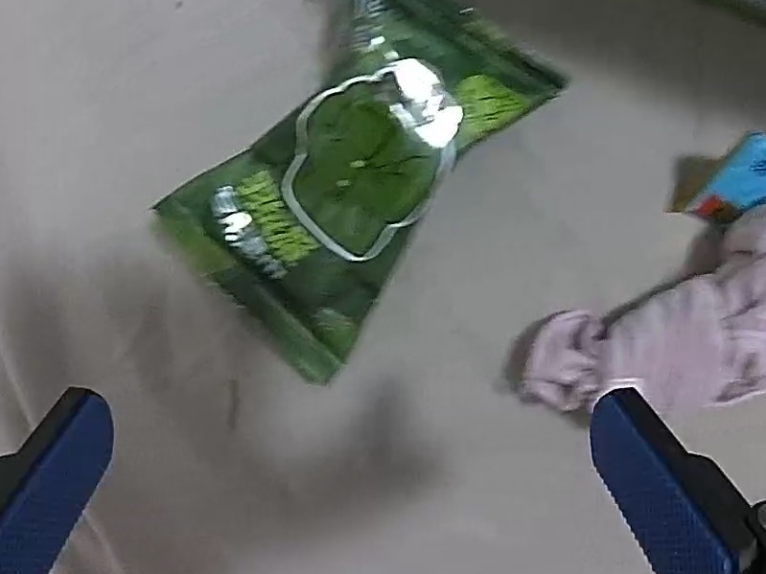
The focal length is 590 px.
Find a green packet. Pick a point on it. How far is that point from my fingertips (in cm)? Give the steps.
Where the fingertips would meet: at (351, 359), depth ≈ 13.1 cm
Green packet: at (298, 228), depth ≈ 18.9 cm
Ahead = object depth - fingertip depth = 18.9 - 13.1 = 5.8 cm
Right of the fingertips ≈ -1.7 cm
Down from the fingertips ≈ -2.8 cm
Distance = √(ahead² + right² + down²) = √(5.8² + (-1.7)² + (-2.8)²) = 6.7 cm
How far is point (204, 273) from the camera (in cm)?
20.2
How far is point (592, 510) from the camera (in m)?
0.20
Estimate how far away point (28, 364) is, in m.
0.22
